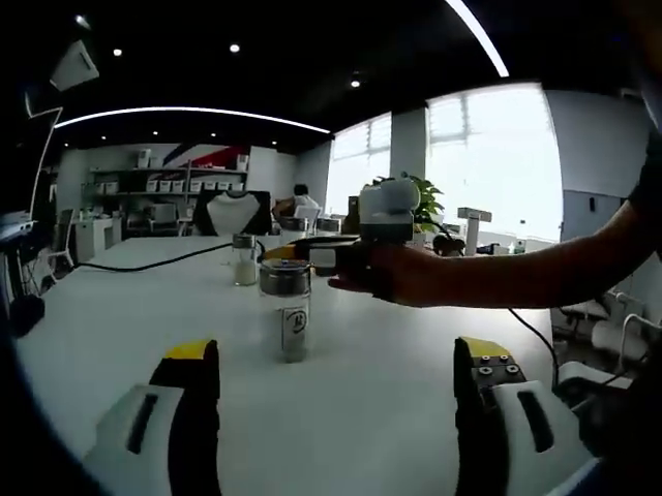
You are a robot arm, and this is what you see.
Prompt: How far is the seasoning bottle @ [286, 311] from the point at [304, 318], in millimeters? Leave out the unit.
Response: 20

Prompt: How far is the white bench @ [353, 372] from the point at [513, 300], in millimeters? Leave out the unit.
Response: 176

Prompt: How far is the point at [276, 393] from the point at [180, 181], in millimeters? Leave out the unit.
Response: 5123

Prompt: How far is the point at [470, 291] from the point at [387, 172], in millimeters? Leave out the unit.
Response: 3230

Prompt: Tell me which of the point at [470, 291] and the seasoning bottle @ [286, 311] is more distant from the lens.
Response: point at [470, 291]

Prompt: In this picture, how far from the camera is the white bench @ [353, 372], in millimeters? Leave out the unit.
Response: 166

